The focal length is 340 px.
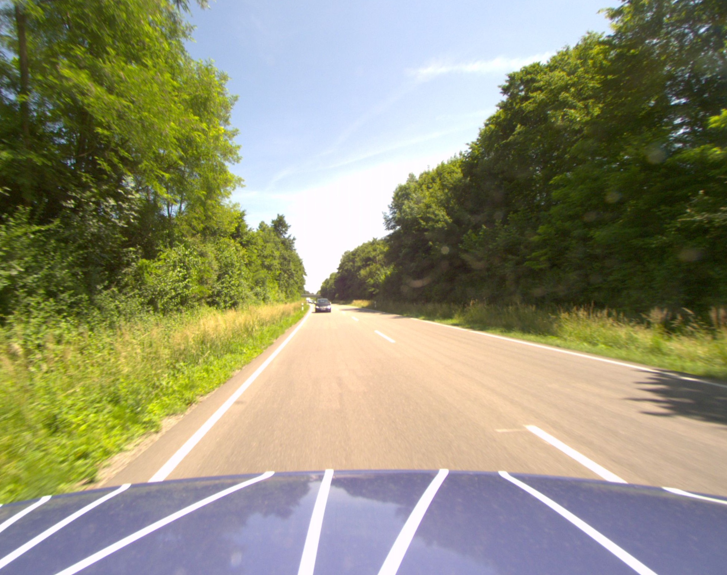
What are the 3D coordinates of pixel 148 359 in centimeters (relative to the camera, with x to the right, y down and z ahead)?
(-440, 146, 644)

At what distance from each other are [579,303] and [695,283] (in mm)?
5103

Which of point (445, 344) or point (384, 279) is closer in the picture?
point (445, 344)

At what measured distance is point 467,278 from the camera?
95.5ft

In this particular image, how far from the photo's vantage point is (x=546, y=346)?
10.8 m

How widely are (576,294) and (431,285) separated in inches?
786

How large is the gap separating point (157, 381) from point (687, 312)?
602 inches

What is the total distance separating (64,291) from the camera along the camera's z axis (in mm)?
6741

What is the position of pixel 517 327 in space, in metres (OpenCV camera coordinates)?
(6.31, 1.71, 14.80)

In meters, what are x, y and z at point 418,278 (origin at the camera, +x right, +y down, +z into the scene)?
(6.12, -0.95, 40.15)

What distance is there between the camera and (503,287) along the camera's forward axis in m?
22.2

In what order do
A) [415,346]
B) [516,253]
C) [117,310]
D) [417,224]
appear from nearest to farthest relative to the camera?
[117,310] → [415,346] → [516,253] → [417,224]

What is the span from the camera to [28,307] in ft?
18.7

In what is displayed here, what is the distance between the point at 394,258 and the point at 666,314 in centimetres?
3469

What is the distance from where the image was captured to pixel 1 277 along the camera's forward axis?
18.3 feet

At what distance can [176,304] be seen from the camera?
11.7m

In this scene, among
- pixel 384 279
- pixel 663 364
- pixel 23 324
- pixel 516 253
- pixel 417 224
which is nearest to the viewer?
pixel 23 324

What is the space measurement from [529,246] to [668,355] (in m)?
15.0

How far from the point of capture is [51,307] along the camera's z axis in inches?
258

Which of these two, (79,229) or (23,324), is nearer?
(23,324)

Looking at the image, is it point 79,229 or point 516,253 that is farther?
point 516,253

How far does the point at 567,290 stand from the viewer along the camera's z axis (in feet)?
57.5

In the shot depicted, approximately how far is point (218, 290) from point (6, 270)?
458 inches
